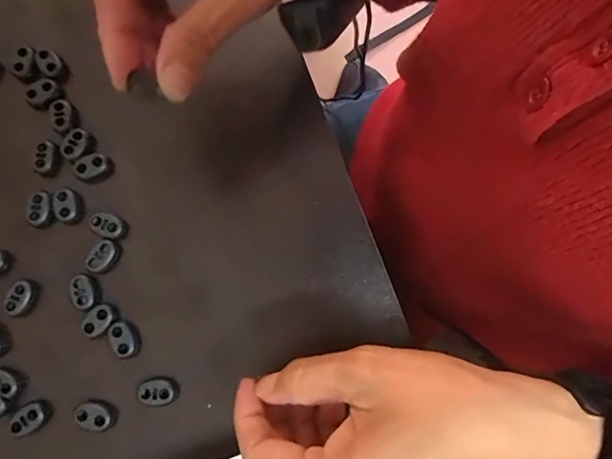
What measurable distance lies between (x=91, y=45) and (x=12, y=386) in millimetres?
222

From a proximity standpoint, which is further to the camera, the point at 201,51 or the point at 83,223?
the point at 83,223

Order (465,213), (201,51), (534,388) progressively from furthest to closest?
(465,213) → (201,51) → (534,388)

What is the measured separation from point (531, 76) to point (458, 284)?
0.492ft

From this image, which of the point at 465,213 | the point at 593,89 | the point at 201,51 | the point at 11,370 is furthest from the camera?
the point at 11,370

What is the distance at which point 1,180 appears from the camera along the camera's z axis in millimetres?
293

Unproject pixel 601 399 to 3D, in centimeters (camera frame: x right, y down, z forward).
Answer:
(11.7, 6.7, 17.6)

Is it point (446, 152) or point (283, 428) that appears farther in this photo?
point (446, 152)

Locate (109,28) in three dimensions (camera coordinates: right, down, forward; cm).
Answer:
(-7.9, -8.1, 18.7)

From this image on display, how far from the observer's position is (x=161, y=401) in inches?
10.18

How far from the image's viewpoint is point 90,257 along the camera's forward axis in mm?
273

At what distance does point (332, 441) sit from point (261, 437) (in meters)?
0.034

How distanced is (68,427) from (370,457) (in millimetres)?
193

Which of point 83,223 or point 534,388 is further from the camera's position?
point 83,223

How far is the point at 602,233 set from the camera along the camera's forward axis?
155mm

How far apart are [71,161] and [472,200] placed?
23.7cm

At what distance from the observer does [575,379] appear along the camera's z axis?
187 millimetres

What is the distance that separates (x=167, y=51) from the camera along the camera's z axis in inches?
7.72

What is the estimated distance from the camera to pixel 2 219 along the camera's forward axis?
0.288 m

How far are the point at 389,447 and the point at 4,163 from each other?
28.6cm

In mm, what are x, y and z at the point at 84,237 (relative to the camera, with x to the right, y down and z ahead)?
(-135, 5, 282)

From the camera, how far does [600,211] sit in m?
0.155

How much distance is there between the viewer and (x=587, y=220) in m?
0.158
